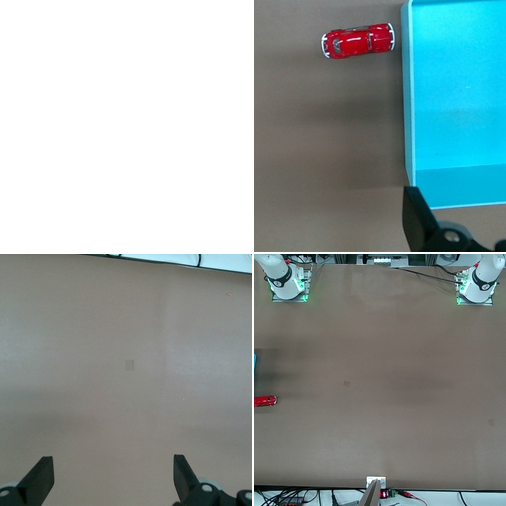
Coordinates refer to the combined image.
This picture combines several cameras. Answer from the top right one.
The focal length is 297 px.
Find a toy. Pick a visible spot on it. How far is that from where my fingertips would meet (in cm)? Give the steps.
Where the fingertips would meet: pixel (318, 193), depth ≈ 16.4 cm
Toy: pixel (359, 40), depth ≈ 45.4 cm
Forward = object depth - fingertip depth = 45.4 - 16.4 = 29.0 cm
Right of the fingertips ≈ 4.2 cm
Down from the fingertips ≈ -12.9 cm
Distance = √(forward² + right² + down²) = √(29.0² + 4.2² + (-12.9)²) = 32.0 cm
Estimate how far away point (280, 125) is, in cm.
52.8
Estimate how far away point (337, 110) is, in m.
0.52
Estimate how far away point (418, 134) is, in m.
0.53
